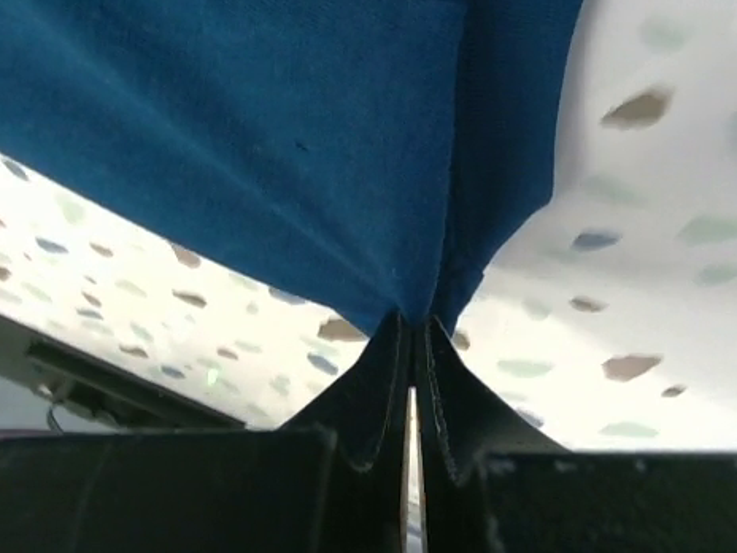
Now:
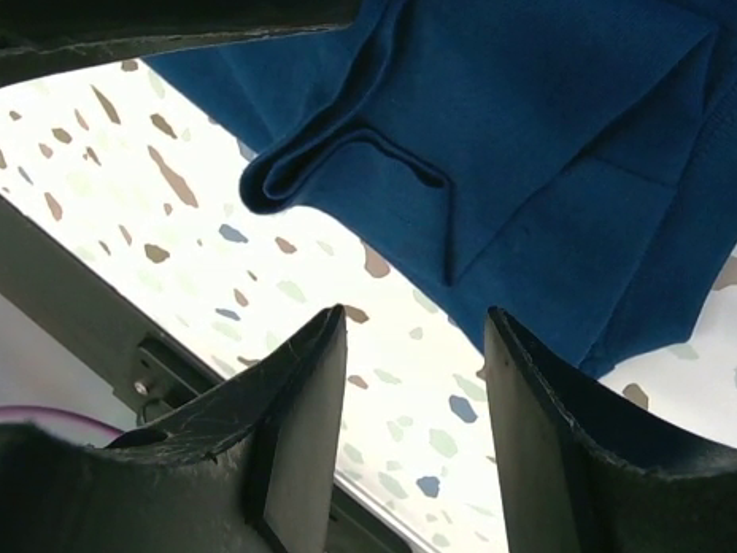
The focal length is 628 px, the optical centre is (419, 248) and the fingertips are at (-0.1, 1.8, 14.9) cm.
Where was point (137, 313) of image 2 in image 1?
[13, 325]
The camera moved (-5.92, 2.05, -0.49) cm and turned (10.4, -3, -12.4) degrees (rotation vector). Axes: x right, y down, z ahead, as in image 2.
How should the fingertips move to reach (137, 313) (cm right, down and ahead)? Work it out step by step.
Same point in image 1: (13, 325)
Lens distortion: small
Corrected for the turn = (13, 325) rotated by (-10.4, 3, 12.4) degrees = (29, 352)
Shift in x = 29 - 137 = -108 px
Pixels from centre = 29 - 419 = -390 px
Depth = (focal length * move right - pixels from centre * move ahead) / shift = (628 * (-5.92) - (-390) * (-0.49)) / (-108) = (-3717.76 - 191.1) / (-108) = -3908.86 / (-108) = 36.2 cm
Right of the camera ≈ -16.4 cm
Down from the camera ≈ 3.8 cm
Offset = (right, down, depth) - fingertips = (-16.4, 3.8, 36.2) - (-0.1, 1.8, 14.9) = (-16.3, 2.0, 21.3) cm
Would closing now pinch that exact spot? no
